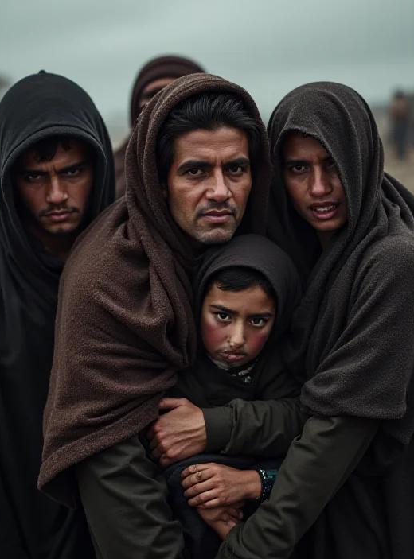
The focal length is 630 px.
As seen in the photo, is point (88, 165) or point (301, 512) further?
point (88, 165)

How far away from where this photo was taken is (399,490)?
2269 mm

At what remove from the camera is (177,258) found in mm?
2394

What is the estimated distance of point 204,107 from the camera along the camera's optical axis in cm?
227

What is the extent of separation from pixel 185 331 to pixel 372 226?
764 mm

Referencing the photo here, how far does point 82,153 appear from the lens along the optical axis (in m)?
2.74

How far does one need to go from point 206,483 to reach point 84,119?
1.60 meters

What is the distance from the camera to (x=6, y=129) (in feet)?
8.87

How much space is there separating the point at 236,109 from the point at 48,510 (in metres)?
1.89

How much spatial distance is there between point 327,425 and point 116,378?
74 cm

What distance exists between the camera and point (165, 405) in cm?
228

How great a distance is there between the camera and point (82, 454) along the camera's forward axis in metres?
2.09

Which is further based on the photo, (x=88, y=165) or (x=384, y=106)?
(x=384, y=106)

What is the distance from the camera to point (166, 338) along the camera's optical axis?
86.6 inches

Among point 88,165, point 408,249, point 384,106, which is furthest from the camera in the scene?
point 384,106

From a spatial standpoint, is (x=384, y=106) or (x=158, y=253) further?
(x=384, y=106)

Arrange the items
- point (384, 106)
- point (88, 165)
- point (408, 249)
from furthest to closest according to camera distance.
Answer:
1. point (384, 106)
2. point (88, 165)
3. point (408, 249)

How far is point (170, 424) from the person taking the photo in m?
2.23

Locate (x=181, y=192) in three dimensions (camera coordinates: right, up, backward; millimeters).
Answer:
(-93, 323, -2346)

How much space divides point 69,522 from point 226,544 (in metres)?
0.83

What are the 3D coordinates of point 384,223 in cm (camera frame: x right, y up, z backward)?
(62, 20, -221)

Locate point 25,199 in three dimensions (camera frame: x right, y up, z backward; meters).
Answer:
(-0.78, 0.34, -2.72)

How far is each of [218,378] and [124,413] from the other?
38cm
